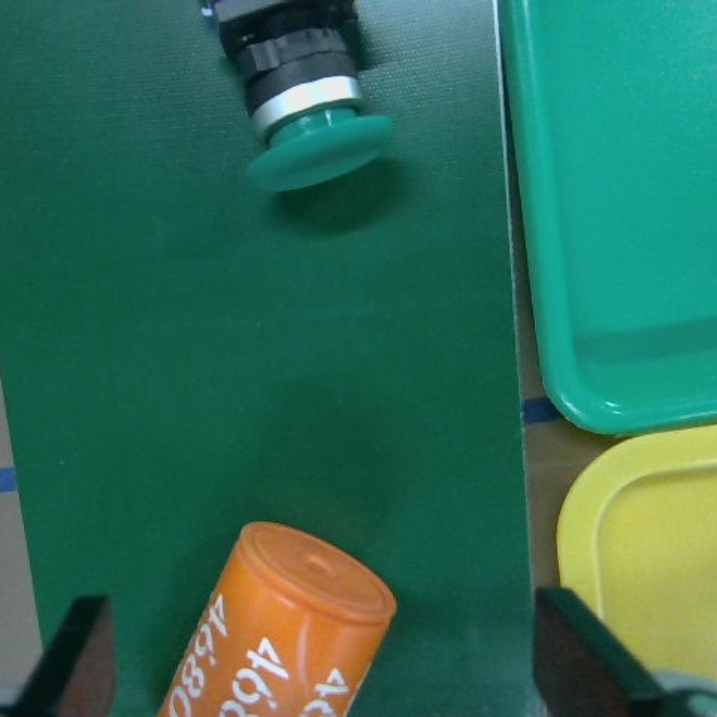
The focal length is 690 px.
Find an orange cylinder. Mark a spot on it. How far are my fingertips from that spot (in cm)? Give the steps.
Where the fingertips would meet: pixel (318, 608), depth: about 16.0 cm
Orange cylinder: pixel (296, 619), depth: about 16.8 cm
Forward = object depth - fingertip depth = 16.8 - 16.0 = 0.8 cm
Right of the fingertips: about -0.5 cm
Down from the fingertips: about 0.5 cm
Total distance = sqrt(forward^2 + right^2 + down^2) = sqrt(0.8^2 + (-0.5)^2 + 0.5^2) = 1.1 cm
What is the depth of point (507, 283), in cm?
19.7
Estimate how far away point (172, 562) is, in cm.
20.7
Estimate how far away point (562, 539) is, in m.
0.247
